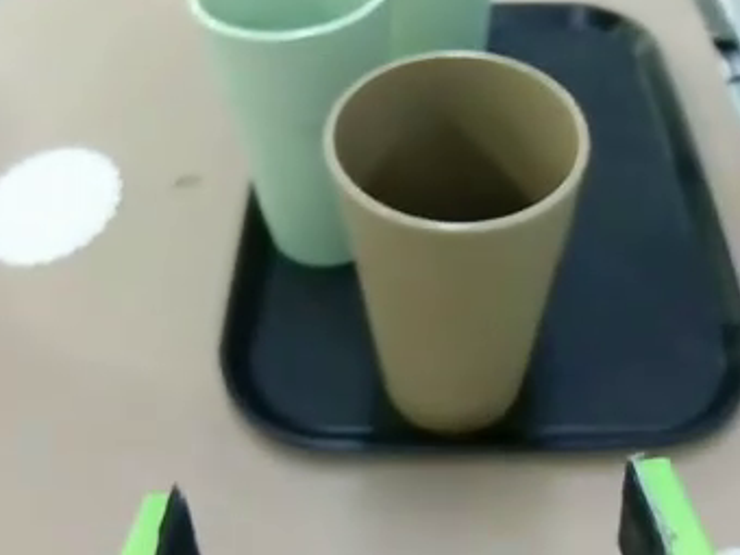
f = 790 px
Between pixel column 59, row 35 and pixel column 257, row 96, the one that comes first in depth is pixel column 257, row 96.
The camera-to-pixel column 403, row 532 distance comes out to 0.338 metres.
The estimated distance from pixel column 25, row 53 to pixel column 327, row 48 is 0.392 metres.
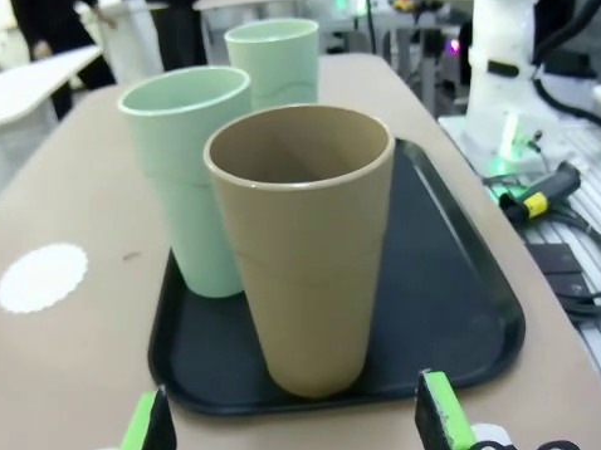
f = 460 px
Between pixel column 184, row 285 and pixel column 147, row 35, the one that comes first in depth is pixel column 184, row 285.
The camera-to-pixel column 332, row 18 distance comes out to 2.006 metres.
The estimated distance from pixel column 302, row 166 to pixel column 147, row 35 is 3.645 metres.
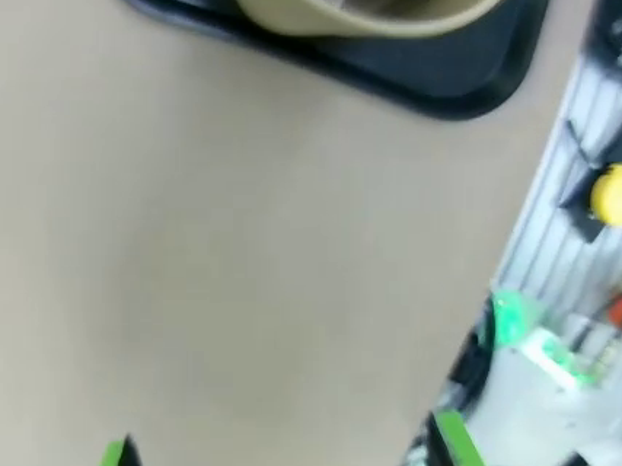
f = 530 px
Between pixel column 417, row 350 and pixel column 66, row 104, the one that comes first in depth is pixel column 66, row 104.
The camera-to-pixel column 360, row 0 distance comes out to 0.274 metres.
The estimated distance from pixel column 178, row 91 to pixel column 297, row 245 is 0.111 metres.
